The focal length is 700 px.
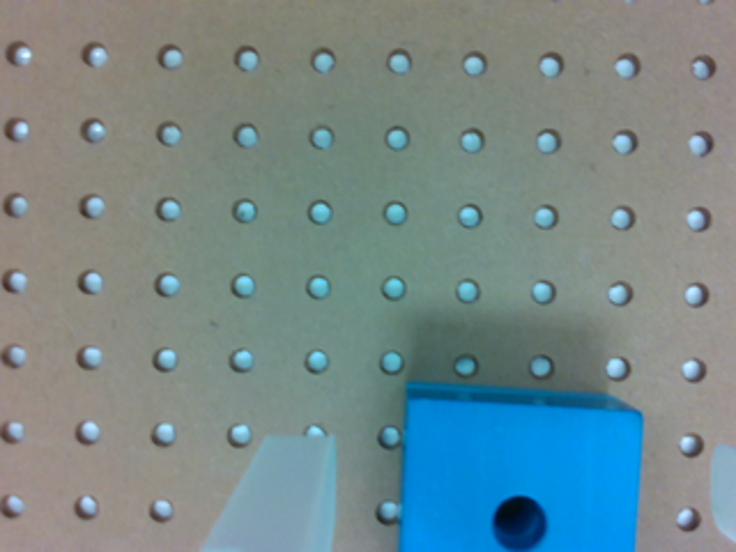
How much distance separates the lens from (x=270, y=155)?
0.23 metres

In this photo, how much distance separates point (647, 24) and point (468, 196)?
0.08 m

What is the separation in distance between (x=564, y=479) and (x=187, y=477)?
0.391 feet

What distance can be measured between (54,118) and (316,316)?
0.350 feet

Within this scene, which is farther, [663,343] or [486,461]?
[663,343]

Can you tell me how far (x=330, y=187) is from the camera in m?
0.23

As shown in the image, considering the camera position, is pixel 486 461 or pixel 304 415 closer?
pixel 486 461

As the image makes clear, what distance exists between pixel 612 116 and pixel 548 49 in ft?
0.10

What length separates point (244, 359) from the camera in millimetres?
232

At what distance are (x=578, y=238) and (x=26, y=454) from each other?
0.19m

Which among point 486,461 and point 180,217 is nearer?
point 486,461

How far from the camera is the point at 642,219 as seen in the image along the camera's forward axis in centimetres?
23.2

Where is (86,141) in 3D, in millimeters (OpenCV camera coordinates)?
(-92, -43, 231)

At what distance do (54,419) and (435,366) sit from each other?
12.6 cm

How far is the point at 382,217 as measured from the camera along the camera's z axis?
0.23 m

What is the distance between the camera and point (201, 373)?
0.760 feet

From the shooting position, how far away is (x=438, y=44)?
232mm

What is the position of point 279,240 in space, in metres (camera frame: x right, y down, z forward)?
(-0.030, -0.011, 0.232)

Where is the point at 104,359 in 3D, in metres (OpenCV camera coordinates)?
(-0.086, 0.028, 0.232)

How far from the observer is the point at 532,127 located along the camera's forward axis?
0.23 metres

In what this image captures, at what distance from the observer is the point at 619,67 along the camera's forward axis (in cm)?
23.2
